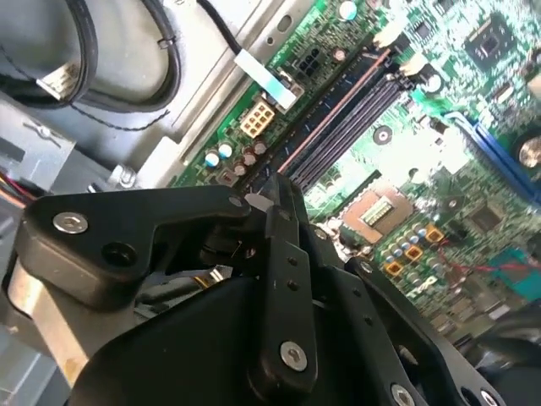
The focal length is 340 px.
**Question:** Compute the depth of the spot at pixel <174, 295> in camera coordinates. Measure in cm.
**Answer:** 26.6 centimeters.

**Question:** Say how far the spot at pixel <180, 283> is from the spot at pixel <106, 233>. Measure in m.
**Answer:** Best guess: 0.202 meters.

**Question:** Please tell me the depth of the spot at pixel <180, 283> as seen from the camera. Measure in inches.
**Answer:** Roughly 10.3 inches.

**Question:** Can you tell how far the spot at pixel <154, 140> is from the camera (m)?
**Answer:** I'd say 0.209 meters.

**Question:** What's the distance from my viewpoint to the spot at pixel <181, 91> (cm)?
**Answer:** I'd estimate 19.7 centimeters.

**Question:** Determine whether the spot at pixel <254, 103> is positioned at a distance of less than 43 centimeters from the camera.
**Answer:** yes

